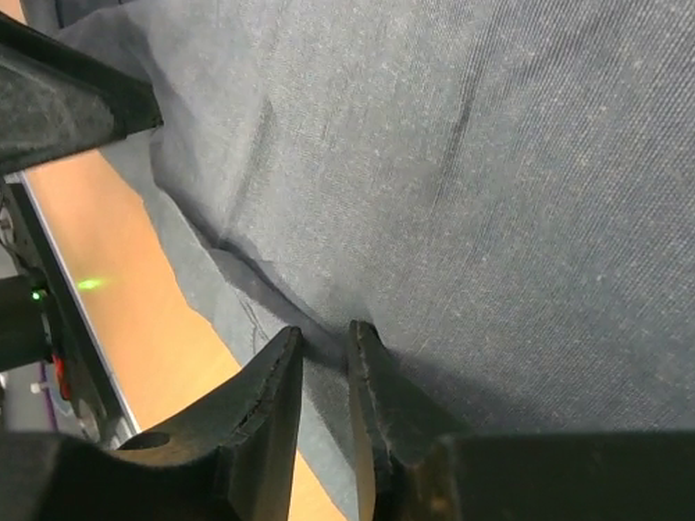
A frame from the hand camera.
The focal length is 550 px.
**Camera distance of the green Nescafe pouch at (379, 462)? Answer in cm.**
I don't see a green Nescafe pouch.

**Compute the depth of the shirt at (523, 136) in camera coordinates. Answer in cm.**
9.1 cm

